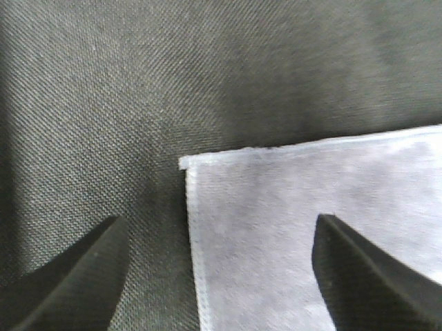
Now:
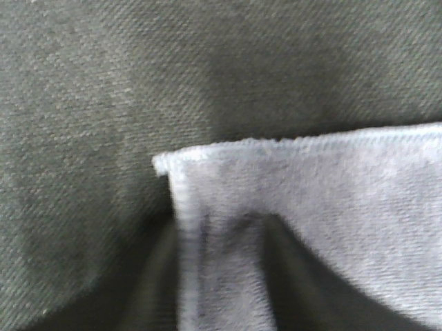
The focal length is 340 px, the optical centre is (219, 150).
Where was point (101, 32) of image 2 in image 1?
[143, 71]
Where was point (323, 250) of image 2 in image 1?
[305, 227]
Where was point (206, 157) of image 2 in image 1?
[216, 161]
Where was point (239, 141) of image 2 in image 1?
[240, 149]
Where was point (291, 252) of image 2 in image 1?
on the gripper
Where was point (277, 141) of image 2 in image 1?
[268, 148]
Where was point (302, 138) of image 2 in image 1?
[286, 144]
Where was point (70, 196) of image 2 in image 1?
[119, 187]
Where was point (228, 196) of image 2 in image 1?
[234, 186]
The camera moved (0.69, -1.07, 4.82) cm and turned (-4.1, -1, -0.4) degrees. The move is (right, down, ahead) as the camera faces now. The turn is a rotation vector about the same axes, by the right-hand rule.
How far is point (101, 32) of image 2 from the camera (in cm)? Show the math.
Match in image 1: (143, 71)
Lens distortion: small
With the camera's turn undone = (143, 71) rotated by (4.1, 1, 0.4) degrees = (148, 45)
Shift in x = 148 - 101 = 47 px
Pixels from centre = 148 - 219 = -71 px
Depth = (focal length * move right - pixels from centre * move ahead) / shift = (340 * 0.69 - (-71) * 4.82) / 47 = (234.6 - (-342.22)) / 47 = 576.82 / 47 = 12.3 cm
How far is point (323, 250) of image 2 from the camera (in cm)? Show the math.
Match in image 1: (305, 227)
Lens distortion: small
With the camera's turn undone = (305, 227) rotated by (4.1, 1, 0.4) degrees = (310, 203)
Shift in y = 203 - 250 = -47 px
Pixels from centre = 203 - 150 = 53 px
Depth = (focal length * move down - pixels from centre * move ahead) / shift = (340 * (-1.07) - 53 * 4.82) / (-47) = (-363.8 - 255.46) / (-47) = -619.26 / (-47) = 13.2 cm
